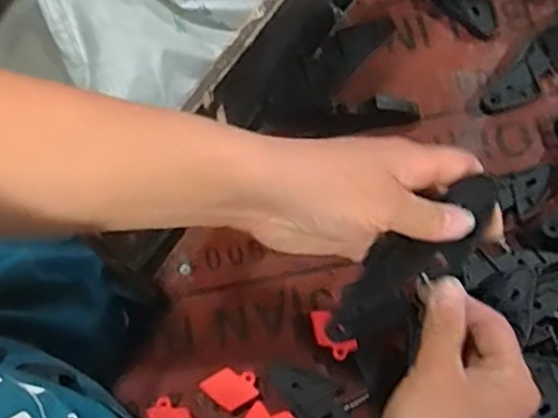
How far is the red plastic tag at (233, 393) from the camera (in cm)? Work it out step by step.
Edges: (211, 400), (255, 373)
True size ≈ 3.9 cm
Size in pixels = √((255 - 211)² + (400 - 373)²) = 52 px
Focal length ≈ 670 px
Depth = focal length × true size / size in pixels = 670 × 3.9 / 52 = 50.2 cm
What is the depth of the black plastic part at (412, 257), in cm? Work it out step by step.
Edges: (327, 333), (496, 184)
True size ≈ 12.6 cm
Size in pixels = √((496 - 327)² + (333 - 184)²) = 225 px
Depth = focal length × true size / size in pixels = 670 × 12.6 / 225 = 37.5 cm
